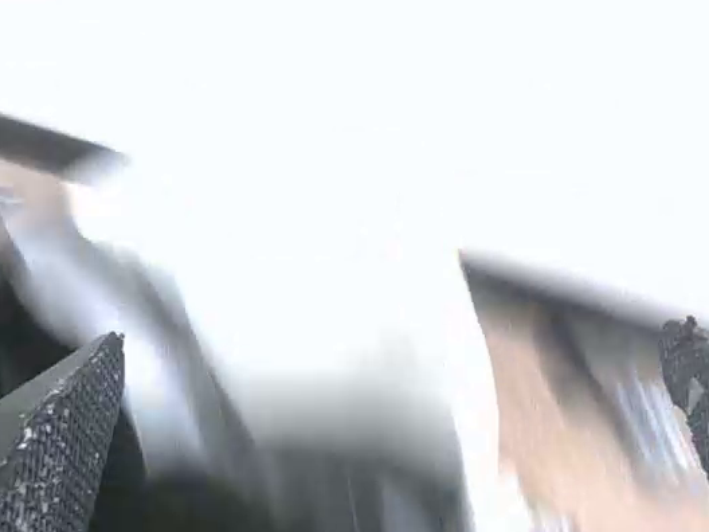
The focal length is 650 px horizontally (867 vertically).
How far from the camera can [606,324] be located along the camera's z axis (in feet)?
2.085

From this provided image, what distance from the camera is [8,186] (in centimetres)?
77.0

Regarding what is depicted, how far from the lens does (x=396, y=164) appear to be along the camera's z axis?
0.660 metres

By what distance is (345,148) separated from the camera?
0.667 metres
